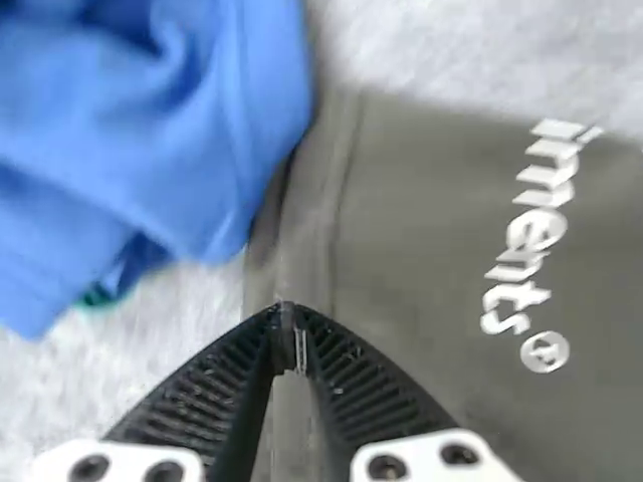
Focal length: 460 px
What is the distance between the camera and the dark shirt at pixel <422, 302>? In centimetres, please. Format: JSON
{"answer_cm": 13.1}
From this vantage point, how far off is the blue shirt at pixel <132, 132>? In centimetres, please. Format: JSON
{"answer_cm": 10.2}
Check whether the distance from the camera to point <294, 331> is below 8 centimeters. Format: JSON
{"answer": false}
From this vantage point, how far off is point <565, 355>? In centimetres, please. Format: JSON
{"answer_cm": 13.2}
Which of the two, point <253, 429> or point <338, 29>, is further from the camera? Format: JSON
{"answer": "point <338, 29>"}
